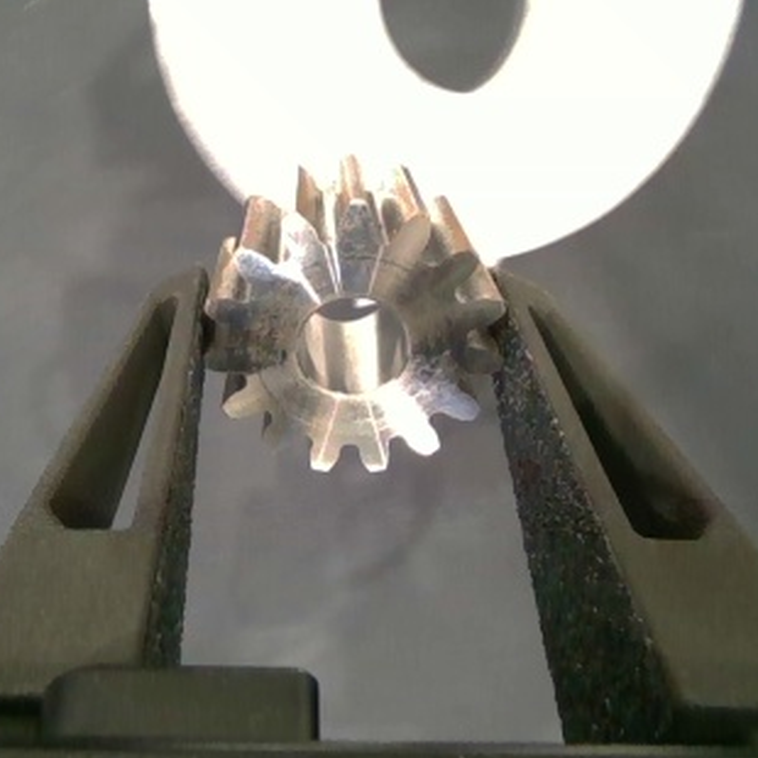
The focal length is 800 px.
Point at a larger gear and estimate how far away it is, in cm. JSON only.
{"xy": [372, 267], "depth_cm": 10.7}
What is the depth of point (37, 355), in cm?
21.9
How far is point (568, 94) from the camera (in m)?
0.21
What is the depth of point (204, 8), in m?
0.19
